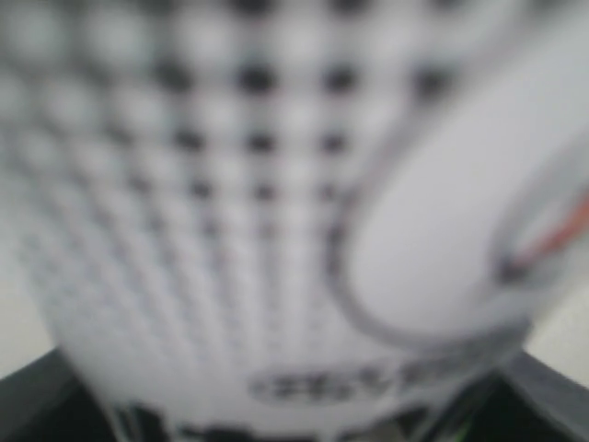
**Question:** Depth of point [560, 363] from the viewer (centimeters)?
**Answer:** The camera is 15.4 cm from point [560, 363].

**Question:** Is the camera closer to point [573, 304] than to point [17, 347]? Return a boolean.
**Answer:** false

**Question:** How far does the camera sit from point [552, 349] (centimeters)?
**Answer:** Estimated at 15.8 cm.

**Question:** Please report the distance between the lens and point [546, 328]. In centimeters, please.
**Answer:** It's roughly 16.4 cm from the lens.

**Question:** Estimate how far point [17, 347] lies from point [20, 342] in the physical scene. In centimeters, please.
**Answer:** Roughly 0.2 cm.

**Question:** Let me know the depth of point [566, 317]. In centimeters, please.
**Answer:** It's 16.8 cm away.

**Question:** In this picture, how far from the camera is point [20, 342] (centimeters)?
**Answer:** I'd estimate 14.8 cm.

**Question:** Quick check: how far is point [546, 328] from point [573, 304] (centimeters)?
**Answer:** Just about 1.8 cm.

